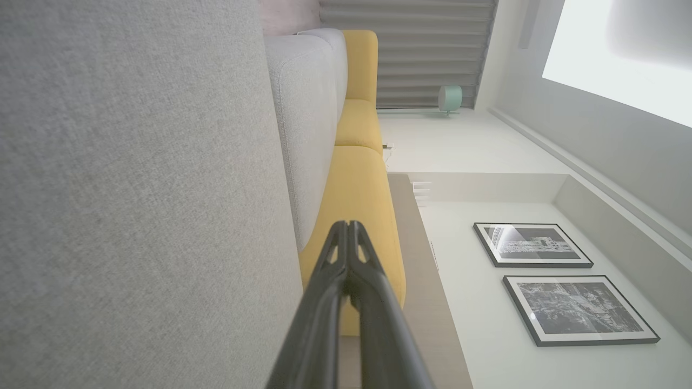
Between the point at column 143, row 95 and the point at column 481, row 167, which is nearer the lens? Of the two, the point at column 481, row 167 and the point at column 143, row 95, the one nearest the camera is the point at column 143, row 95.
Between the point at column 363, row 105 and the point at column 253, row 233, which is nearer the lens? Of the two, the point at column 253, row 233 and the point at column 363, row 105, the one nearest the camera is the point at column 253, row 233.
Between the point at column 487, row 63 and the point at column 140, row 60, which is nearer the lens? Of the two, the point at column 140, row 60 and the point at column 487, row 63, the one nearest the camera is the point at column 140, row 60.
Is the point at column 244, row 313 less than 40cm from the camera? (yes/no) yes
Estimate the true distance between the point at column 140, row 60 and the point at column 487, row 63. The estimated distance from the point at column 487, row 63 to the point at column 140, row 60 is 411.8cm.
